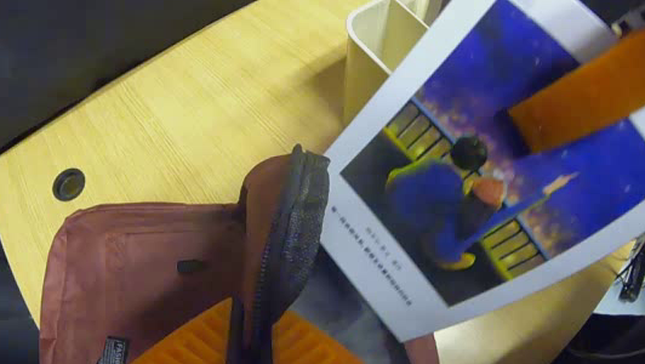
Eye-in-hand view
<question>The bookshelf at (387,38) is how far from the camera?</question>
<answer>44.5 cm.</answer>
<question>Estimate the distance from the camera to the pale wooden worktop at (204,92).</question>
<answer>55.4 cm.</answer>
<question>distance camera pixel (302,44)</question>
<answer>60.2 cm.</answer>
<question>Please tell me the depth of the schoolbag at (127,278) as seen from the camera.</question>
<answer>34.1 cm.</answer>
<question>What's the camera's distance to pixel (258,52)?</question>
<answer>59.2 cm.</answer>
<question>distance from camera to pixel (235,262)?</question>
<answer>36.9 cm.</answer>
